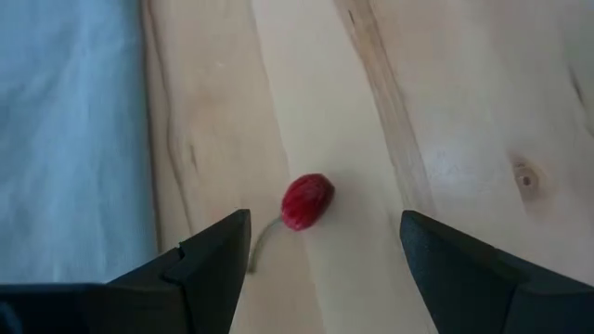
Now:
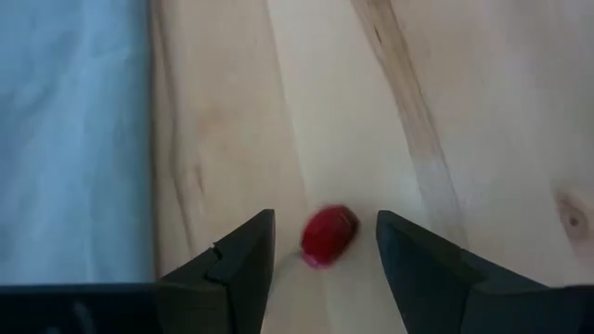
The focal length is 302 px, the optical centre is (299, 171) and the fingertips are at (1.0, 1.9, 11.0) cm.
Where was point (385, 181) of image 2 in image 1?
[359, 152]
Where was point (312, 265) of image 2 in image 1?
[293, 228]
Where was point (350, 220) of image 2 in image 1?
[326, 186]
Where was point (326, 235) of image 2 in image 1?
[305, 200]
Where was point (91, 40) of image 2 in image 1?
[87, 35]
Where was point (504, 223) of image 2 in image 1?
[466, 186]
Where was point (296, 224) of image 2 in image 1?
[280, 193]
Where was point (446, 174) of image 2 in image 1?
[415, 144]
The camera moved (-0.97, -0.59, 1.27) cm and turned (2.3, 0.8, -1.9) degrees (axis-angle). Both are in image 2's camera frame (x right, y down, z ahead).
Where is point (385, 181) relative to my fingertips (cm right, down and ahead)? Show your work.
In image 1: (359, 152)
Lens distortion: small
Corrected for the turn = (359, 152) rotated by (-2.3, -0.8, 1.9) degrees = (355, 166)
Disparity in x = 355 − 385 = -30 px
Pixels from centre = 355 − 299 = 56 px
Depth = (focal length × move right − pixels from centre × move ahead) / disparity = (302 × (-0.97) − 56 × 1.27) / (-30) = (-292.94 − 71.12) / (-30) = -364.06 / (-30) = 12.1 cm
Right of the camera = (x − centre x) × depth / focal length = (385 − 299) × 12.1 / 302 = 3.4 cm
Down from the camera = (y − centre y) × depth / focal length = (181 − 171) × 12.1 / 302 = 0.4 cm
From the fingertips = (right, down, depth) − fingertips = (3.4, 0.4, 12.1) − (1.0, 1.9, 11.0) = (2.4, -1.5, 1.1) cm
Between the fingers? no
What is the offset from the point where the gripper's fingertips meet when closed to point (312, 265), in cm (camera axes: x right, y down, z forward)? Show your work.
In image 1: (293, 228)
Lens distortion: small
Corrected for the turn = (293, 228) rotated by (-2.3, -0.8, 1.9) degrees = (287, 240)
Disparity in x = 287 − 312 = -25 px
Pixels from centre = 287 − 299 = -12 px
Depth = (focal length × move right − pixels from centre × move ahead) / disparity = (302 × (-0.97) − (-12) × 1.27) / (-25) = (-292.94 − (-15.24)) / (-25) = -277.7 / (-25) = 11.1 cm
Right of the camera = (x − centre x) × depth / focal length = (312 − 299) × 11.1 / 302 = 0.5 cm
Down from the camera = (y − centre y) × depth / focal length = (265 − 171) × 11.1 / 302 = 3.5 cm
From the fingertips = (right, down, depth) − fingertips = (0.5, 3.5, 11.1) − (1.0, 1.9, 11.0) = (-0.5, 1.6, 0.1) cm
Between the fingers? maybe
